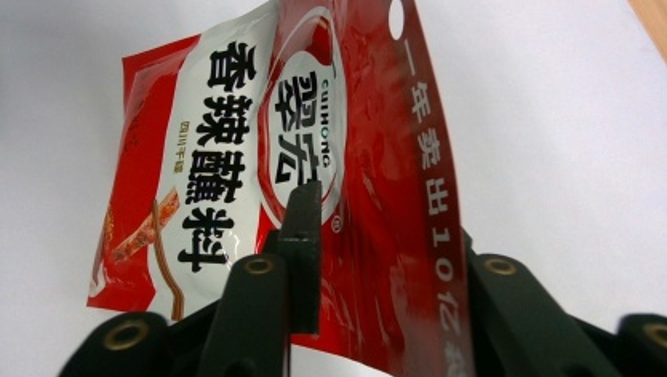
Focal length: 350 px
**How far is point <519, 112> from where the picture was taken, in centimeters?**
25.3 cm.

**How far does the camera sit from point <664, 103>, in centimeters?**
26.8 cm.

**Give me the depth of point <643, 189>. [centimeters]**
24.8 cm.

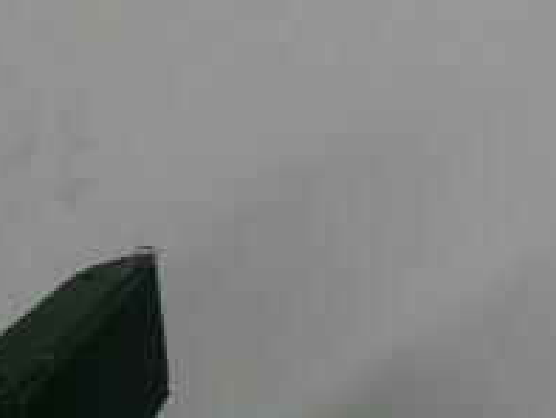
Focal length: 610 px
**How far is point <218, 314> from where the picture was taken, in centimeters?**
16.3 cm.

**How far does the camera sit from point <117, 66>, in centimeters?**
23.2 cm.

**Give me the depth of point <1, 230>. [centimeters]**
20.0 cm.

